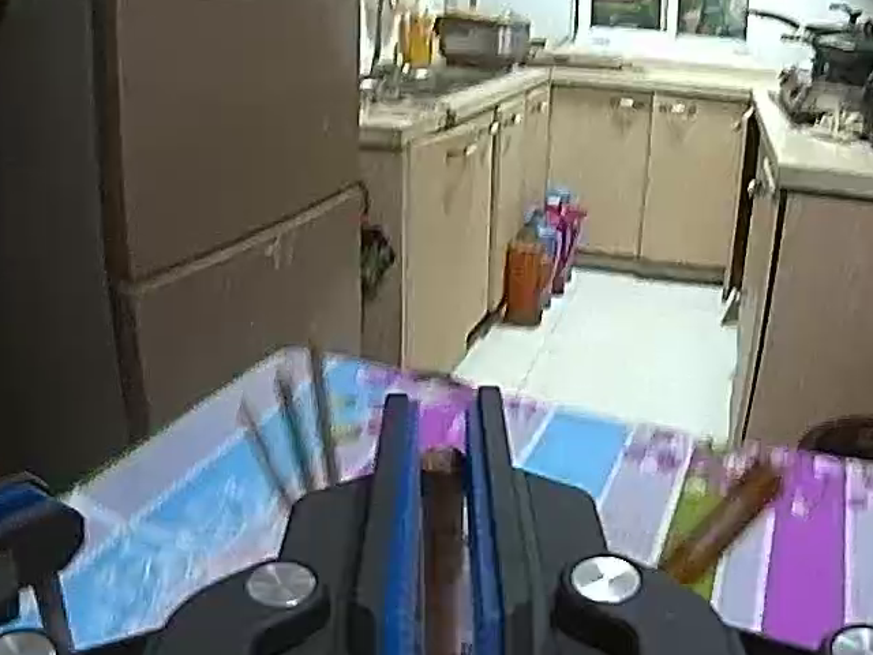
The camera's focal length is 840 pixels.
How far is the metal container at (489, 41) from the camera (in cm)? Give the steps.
Actual size ≈ 34.3 cm
Opposite edges: (438, 35), (528, 44)
Apparent size = √((528 − 438)² + (44 − 35)²) = 90 px
Depth = focal length × actual size ÷ apparent size = 840 × 34.3 ÷ 90 = 320.1 cm
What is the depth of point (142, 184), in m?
0.966
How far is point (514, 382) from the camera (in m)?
2.421
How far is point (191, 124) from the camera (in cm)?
103.3
